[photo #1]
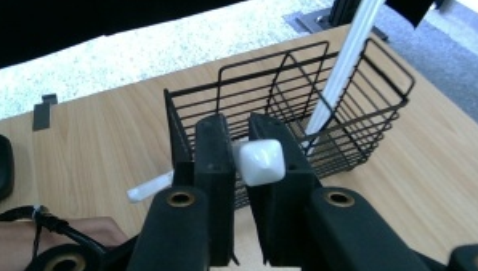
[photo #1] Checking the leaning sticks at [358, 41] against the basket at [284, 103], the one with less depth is the leaning sticks.
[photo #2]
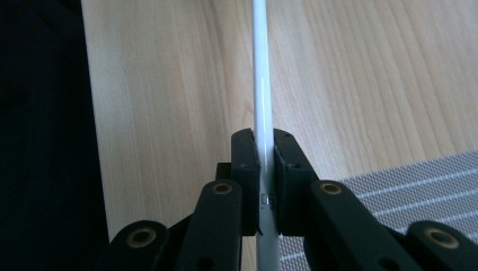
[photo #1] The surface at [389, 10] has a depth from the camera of one hundred seventy-eight centimetres.
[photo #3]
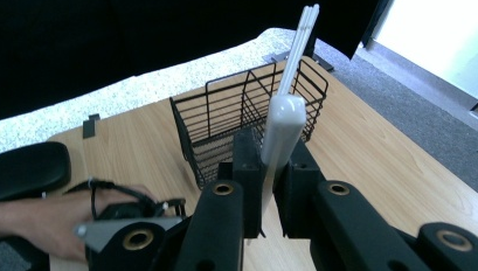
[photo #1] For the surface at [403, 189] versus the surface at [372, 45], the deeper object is the surface at [372, 45].
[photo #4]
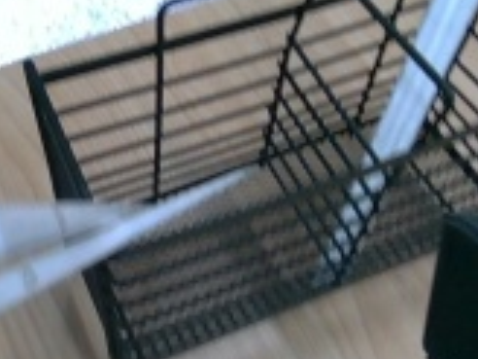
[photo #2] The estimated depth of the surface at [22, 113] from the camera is sixteen centimetres.
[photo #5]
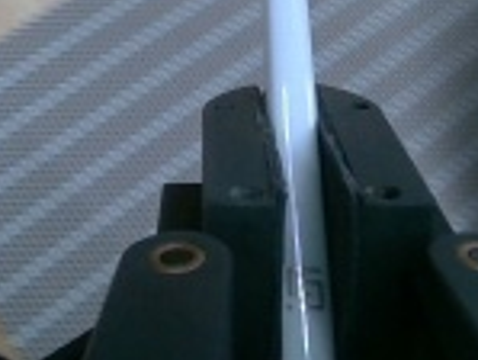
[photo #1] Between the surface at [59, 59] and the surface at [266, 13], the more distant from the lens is the surface at [266, 13].
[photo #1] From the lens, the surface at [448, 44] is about one hundred sixty-four centimetres away.
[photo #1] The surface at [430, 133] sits forty-six centimetres from the camera.
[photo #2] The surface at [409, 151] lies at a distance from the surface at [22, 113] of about twenty-six centimetres.
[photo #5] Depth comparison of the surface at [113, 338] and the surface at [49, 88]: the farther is the surface at [49, 88].
